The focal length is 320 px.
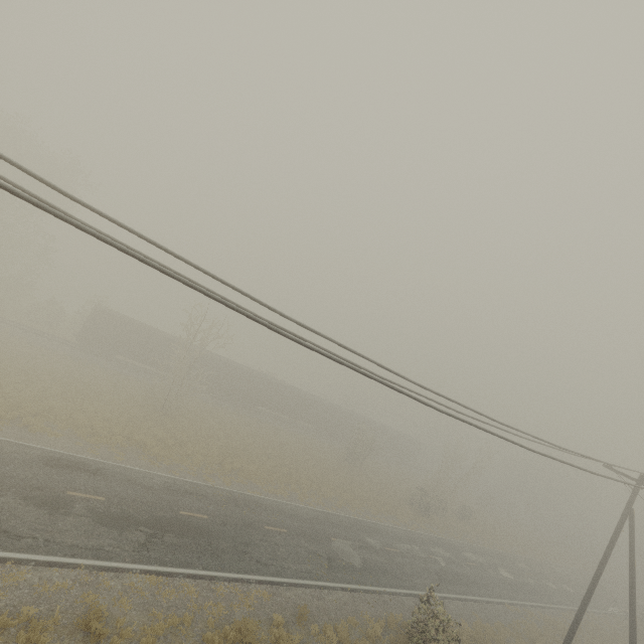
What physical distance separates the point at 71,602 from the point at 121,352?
28.3m

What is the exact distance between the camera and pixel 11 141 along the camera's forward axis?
31906 mm

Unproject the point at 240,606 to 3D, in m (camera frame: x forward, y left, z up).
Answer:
(13.14, 3.31, -11.60)

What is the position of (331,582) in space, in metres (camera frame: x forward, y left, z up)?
(17.05, -0.51, -13.77)

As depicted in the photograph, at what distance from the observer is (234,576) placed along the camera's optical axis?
14320mm

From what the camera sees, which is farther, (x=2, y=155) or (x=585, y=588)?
(x=585, y=588)

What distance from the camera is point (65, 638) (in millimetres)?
9281

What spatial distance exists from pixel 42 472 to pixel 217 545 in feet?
28.6

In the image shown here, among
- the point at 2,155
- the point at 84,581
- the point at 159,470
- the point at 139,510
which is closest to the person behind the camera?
the point at 2,155

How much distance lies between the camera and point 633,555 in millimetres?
14695

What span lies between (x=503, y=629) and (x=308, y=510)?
45.8 feet

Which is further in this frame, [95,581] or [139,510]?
[139,510]

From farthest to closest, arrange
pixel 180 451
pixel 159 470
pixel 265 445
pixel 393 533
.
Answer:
pixel 265 445 → pixel 393 533 → pixel 180 451 → pixel 159 470

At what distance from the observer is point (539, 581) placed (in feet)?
106

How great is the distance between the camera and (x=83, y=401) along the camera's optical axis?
23.5 meters

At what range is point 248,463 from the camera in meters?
26.9

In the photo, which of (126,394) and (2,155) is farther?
(126,394)

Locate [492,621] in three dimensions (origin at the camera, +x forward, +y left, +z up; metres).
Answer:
(21.25, -11.26, -19.76)

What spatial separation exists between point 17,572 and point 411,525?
3018 centimetres

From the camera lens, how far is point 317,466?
34.7m
